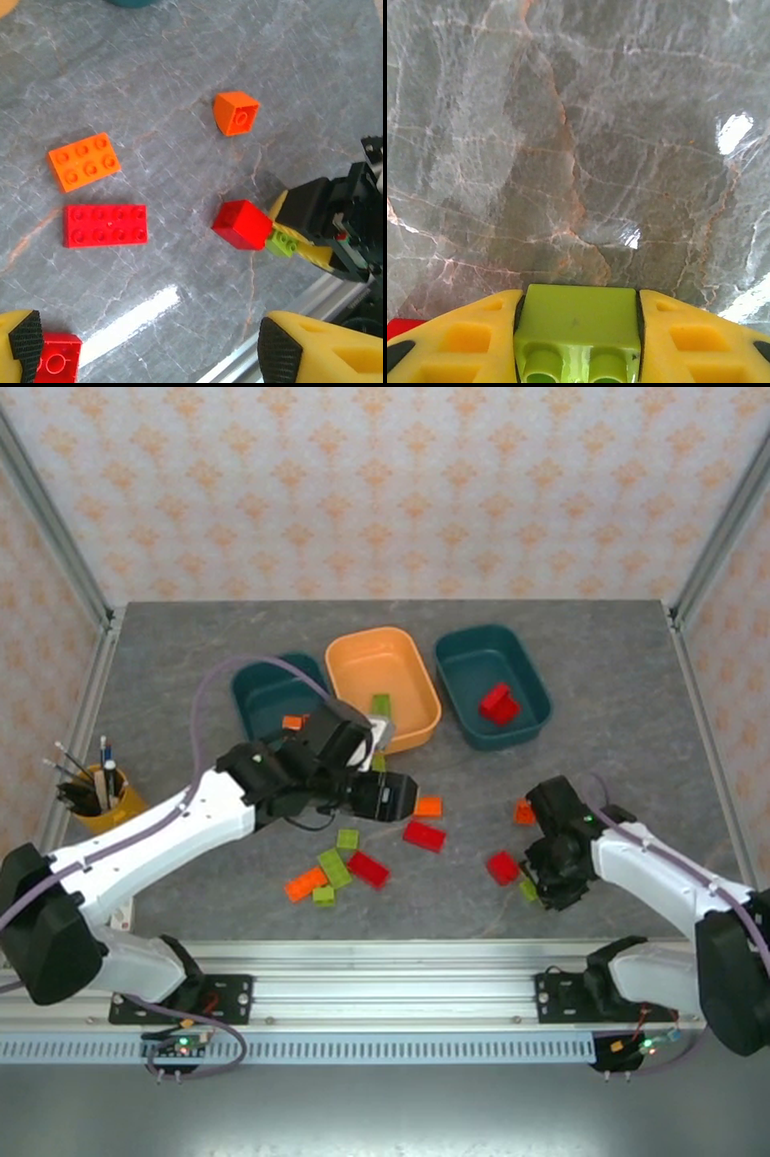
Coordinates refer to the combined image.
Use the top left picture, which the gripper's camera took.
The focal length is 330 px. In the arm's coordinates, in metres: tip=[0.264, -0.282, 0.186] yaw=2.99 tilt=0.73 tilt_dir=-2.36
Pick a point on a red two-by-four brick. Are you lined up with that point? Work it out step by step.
Red two-by-four brick: pixel (105, 226)
Going straight down, the gripper lands at: (44, 274)
Offset right in the picture ≈ 0.041 m
Offset up in the picture ≈ 0.036 m
Picture right, in the arm's axes = (cos(yaw), sin(yaw)) = (cos(2.99), sin(2.99)) = (-0.989, 0.151)
Picture up, in the arm's axes = (-sin(yaw), cos(yaw)) = (-0.151, -0.989)
Move = offset right × picture right + offset up × picture up = 0.041 × (-0.989, 0.151) + 0.036 × (-0.151, -0.989) = (-0.046, -0.029) m
New position = tip + move = (0.264, -0.282) + (-0.046, -0.029) = (0.218, -0.311) m
Distance to move = √((-0.046)² + (-0.029)²) = 0.054 m
Lined up (within 0.02 m)? 0.054 ≥ 0.02, so no
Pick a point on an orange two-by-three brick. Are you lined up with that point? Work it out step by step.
Orange two-by-three brick: pixel (83, 161)
Going straight down, the gripper lands at: (44, 274)
Offset right in the picture ≈ 0.024 m
Offset up in the picture ≈ 0.085 m
Picture right, in the arm's axes = (cos(yaw), sin(yaw)) = (cos(2.99), sin(2.99)) = (-0.989, 0.151)
Picture up, in the arm's axes = (-sin(yaw), cos(yaw)) = (-0.151, -0.989)
Move = offset right × picture right + offset up × picture up = 0.024 × (-0.989, 0.151) + 0.085 × (-0.151, -0.989) = (-0.037, -0.080) m
New position = tip + move = (0.264, -0.282) + (-0.037, -0.080) = (0.227, -0.362) m
Distance to move = √((-0.037)² + (-0.080)²) = 0.088 m
Lined up (within 0.02 m)? 0.088 ≥ 0.02, so no
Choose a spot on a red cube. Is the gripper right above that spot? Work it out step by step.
Red cube: pixel (241, 224)
Going straight down, the gripper lands at: (44, 274)
Offset right in the picture ≈ 0.164 m
Offset up in the picture ≈ 0.038 m
Picture right, in the arm's axes = (cos(yaw), sin(yaw)) = (cos(2.99), sin(2.99)) = (-0.989, 0.151)
Picture up, in the arm's axes = (-sin(yaw), cos(yaw)) = (-0.151, -0.989)
Move = offset right × picture right + offset up × picture up = 0.164 × (-0.989, 0.151) + 0.038 × (-0.151, -0.989) = (-0.168, -0.013) m
New position = tip + move = (0.264, -0.282) + (-0.168, -0.013) = (0.096, -0.295) m
Distance to move = √((-0.168)² + (-0.013)²) = 0.169 m
Lined up (within 0.02 m)? 0.169 ≥ 0.02, so no
